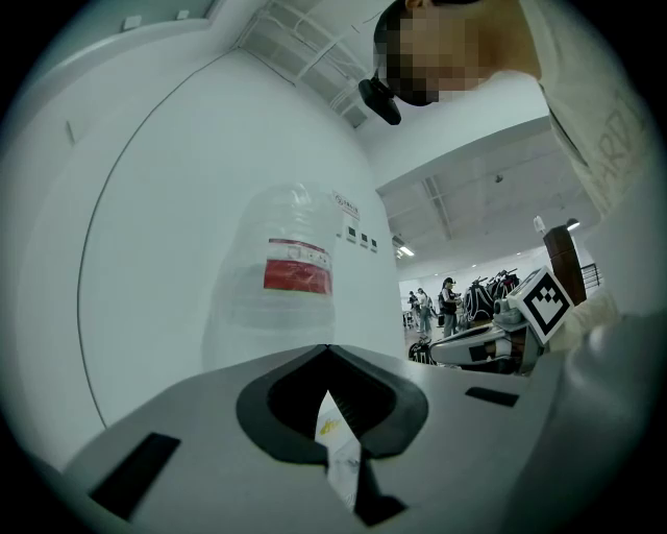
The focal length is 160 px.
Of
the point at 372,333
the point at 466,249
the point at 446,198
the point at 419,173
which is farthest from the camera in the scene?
the point at 466,249

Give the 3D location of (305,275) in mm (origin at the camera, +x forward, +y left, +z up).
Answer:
(311, 52, -19)

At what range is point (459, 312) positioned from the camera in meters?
3.158

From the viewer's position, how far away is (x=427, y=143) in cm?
115.0

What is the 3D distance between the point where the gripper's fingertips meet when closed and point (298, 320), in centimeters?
20.0

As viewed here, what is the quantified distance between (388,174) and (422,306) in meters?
5.099

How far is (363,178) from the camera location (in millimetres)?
1378

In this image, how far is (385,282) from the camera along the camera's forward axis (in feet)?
3.845

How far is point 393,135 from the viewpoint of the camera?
1.454m

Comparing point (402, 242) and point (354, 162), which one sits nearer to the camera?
point (354, 162)

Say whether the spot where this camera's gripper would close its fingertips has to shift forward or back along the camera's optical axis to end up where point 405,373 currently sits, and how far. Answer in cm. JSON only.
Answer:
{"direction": "back", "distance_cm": 5.1}

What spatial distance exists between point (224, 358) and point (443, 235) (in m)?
6.559

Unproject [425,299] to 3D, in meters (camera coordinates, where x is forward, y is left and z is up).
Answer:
(5.096, -3.365, -1.209)

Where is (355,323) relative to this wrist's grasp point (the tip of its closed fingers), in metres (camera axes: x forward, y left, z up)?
(0.680, -0.117, -0.249)

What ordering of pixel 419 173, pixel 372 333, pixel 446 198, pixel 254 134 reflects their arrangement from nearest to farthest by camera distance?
pixel 254 134 < pixel 372 333 < pixel 419 173 < pixel 446 198

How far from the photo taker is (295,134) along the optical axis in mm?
793

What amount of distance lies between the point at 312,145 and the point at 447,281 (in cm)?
431.8

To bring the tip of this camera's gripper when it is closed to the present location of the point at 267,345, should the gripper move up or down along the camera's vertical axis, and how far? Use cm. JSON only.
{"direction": "down", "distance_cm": 9.3}

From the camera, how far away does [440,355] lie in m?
0.170

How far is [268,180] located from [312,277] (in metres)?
0.516

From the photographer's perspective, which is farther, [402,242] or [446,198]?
[402,242]

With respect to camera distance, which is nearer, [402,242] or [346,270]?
[346,270]

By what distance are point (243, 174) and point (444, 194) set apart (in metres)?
4.478

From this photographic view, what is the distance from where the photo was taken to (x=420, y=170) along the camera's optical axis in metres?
1.264

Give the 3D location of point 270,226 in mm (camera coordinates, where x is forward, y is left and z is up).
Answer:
(313, 130, 83)

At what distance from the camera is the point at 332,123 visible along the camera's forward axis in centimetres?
129.6

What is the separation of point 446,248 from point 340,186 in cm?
577.3
